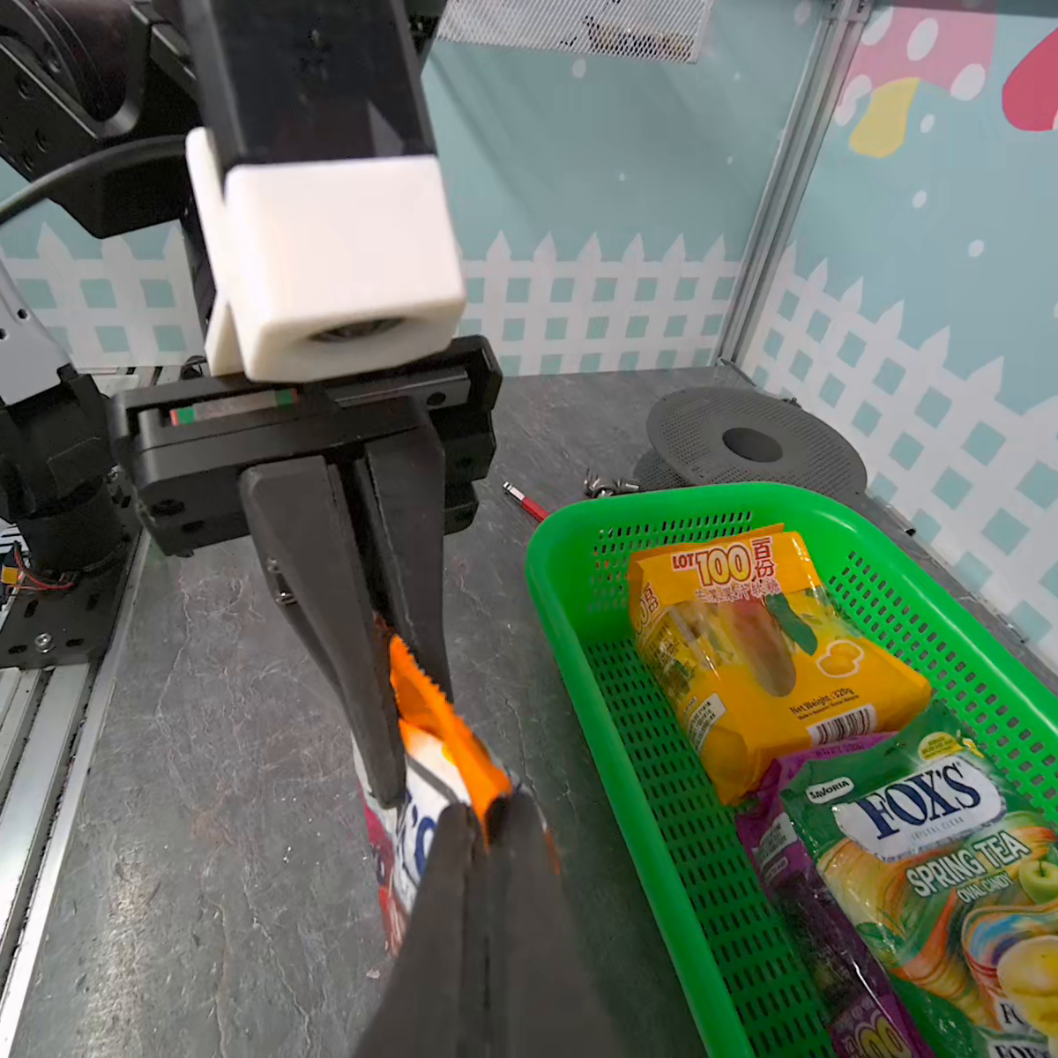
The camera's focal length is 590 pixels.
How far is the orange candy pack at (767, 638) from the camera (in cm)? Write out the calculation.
Actual size ≈ 14.8 cm
Endpoints: (713, 541), (826, 744)
Apparent size = √((826 - 713)² + (744 - 541)²) = 232 px
Depth = focal length · actual size / apparent size = 590 · 14.8 / 232 = 37.6 cm
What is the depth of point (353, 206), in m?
0.082
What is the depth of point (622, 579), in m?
0.447
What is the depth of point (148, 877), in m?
0.325
